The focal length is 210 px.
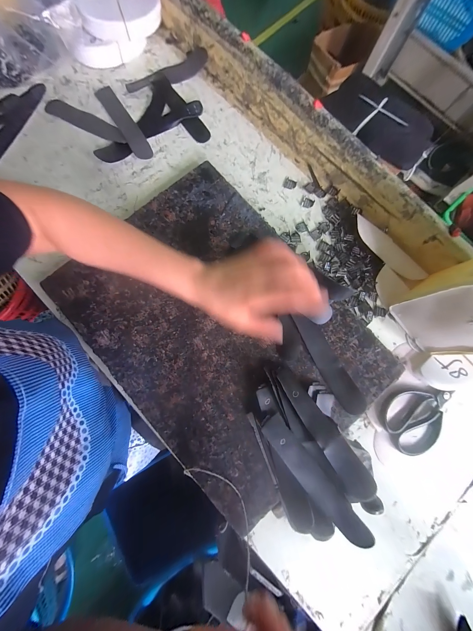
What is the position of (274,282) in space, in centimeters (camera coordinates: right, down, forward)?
(4.4, -3.8, 24.7)

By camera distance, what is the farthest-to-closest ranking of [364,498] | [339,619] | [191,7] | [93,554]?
1. [93,554]
2. [191,7]
3. [339,619]
4. [364,498]

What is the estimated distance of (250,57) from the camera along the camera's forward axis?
0.373 metres

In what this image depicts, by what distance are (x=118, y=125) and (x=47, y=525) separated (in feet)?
2.003

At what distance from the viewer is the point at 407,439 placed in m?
0.353

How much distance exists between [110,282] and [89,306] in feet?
0.164

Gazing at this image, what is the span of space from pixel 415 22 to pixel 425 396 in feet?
5.743

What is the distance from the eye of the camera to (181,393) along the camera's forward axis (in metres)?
0.335

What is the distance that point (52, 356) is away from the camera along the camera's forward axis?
0.219 m

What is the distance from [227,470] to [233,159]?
548 mm

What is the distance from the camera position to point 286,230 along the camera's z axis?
400 mm

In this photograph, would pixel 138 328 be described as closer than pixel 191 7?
Yes

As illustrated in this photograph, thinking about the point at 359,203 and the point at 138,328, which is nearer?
the point at 138,328

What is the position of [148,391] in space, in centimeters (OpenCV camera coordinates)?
(-13.7, 11.9, 33.3)

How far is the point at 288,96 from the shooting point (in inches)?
14.46

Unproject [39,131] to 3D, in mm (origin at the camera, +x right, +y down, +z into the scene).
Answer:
(-389, -363, 423)

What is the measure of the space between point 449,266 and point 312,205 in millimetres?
249

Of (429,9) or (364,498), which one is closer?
(364,498)

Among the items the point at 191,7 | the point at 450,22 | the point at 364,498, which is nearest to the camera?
the point at 364,498

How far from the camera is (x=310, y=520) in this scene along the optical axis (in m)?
0.291

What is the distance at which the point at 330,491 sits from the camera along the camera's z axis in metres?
0.285

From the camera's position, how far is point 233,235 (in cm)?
37.4

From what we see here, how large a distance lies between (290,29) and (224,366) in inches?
97.30
